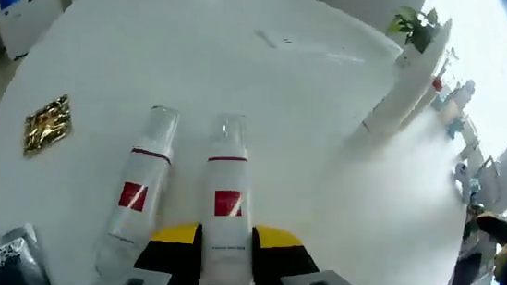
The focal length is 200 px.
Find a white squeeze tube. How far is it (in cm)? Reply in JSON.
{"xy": [227, 212], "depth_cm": 10.2}
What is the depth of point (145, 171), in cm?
11.7
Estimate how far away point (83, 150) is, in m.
0.14
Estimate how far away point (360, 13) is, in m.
1.66
